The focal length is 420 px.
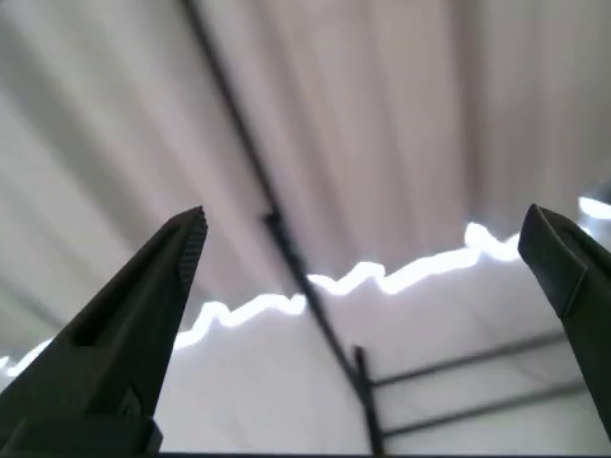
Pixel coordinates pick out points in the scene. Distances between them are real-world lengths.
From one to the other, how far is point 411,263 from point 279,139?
609 millimetres

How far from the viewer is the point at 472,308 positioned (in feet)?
3.95

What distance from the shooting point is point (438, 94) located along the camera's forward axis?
3.475 ft

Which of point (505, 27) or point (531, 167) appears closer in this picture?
point (505, 27)

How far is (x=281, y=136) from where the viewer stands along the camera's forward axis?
1.13 m

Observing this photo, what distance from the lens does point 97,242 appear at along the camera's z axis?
1295 mm

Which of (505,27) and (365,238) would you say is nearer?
(505,27)

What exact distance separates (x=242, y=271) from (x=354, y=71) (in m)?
0.78

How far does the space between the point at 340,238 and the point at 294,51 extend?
24.48 inches

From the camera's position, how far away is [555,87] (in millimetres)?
1080

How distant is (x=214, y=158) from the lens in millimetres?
1154

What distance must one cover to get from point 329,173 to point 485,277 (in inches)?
23.06

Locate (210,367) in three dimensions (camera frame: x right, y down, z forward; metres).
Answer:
(-0.296, 0.435, 1.314)

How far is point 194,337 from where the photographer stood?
4.621ft

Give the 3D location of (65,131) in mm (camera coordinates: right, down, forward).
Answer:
(-589, -239, 1052)

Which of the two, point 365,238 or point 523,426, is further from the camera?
point 365,238

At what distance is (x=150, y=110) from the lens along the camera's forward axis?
104.5cm

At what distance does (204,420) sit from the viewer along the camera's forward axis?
1.20 m

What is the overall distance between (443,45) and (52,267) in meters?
1.31

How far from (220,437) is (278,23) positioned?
1069 millimetres

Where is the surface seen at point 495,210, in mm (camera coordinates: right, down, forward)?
(638, -60, 1357)
